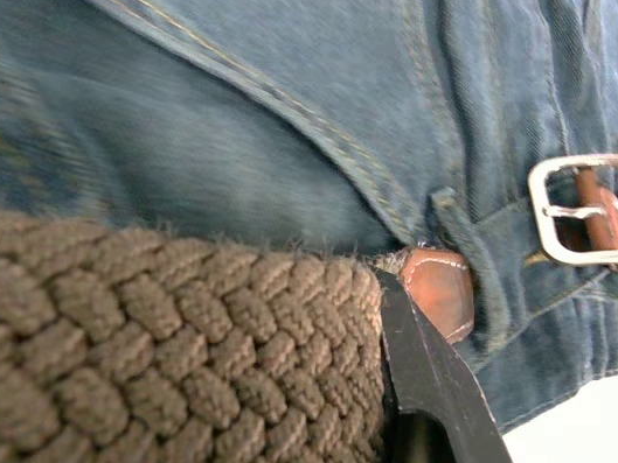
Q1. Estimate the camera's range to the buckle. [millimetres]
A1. Estimated at 181 millimetres.

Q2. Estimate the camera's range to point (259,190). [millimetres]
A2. The depth is 116 millimetres.

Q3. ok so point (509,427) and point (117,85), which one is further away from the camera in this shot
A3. Point (509,427) is further away.

